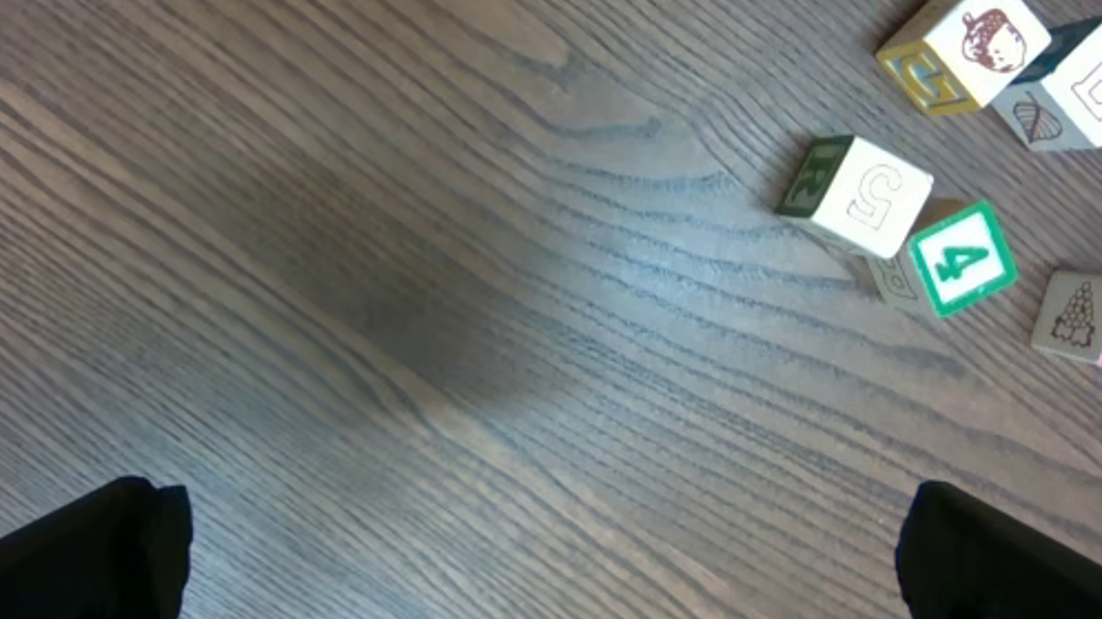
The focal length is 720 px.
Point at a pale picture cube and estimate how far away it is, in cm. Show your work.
Pixel: (856, 196)
Edge pixels: (802, 166), (910, 223)
Apparent size = √((910 − 802)² + (223 − 166)²) = 122 px
Actual size ≈ 3.8 cm
Depth = focal length × actual size / apparent size = 720 × 3.8 / 122 = 22.4 cm
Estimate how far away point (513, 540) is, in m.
0.263
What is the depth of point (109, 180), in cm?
24.1
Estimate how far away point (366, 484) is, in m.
0.258
